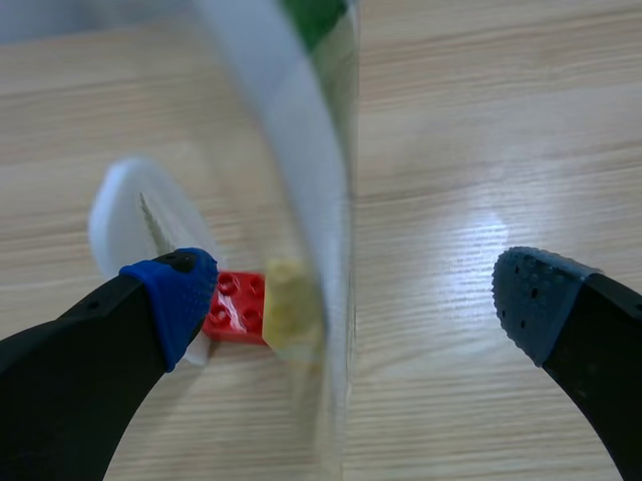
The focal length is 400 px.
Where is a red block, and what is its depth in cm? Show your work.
Pixel: (235, 318)
Opposite edges: (233, 341), (237, 271)
Span in the image = √((237 − 233)² + (341 − 271)²) = 70 px
Actual span ≈ 3.4 cm
Distance = focal length × actual span ÷ span in the image = 400 × 3.4 ÷ 70 = 19.4 cm
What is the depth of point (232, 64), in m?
0.300
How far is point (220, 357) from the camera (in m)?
0.202
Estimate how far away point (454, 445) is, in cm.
17.3
